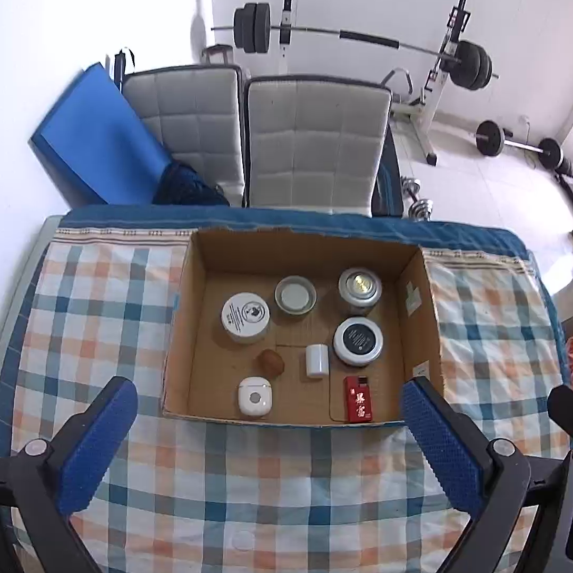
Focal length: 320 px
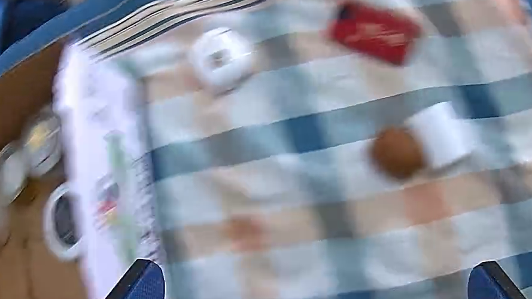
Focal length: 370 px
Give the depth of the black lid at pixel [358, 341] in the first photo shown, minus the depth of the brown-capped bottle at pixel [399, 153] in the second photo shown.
7.6 in

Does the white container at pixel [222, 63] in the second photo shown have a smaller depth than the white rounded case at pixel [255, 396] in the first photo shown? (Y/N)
Y

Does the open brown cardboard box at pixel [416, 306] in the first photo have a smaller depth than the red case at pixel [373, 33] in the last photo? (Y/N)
N

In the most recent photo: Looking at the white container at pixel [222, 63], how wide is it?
2.0 in

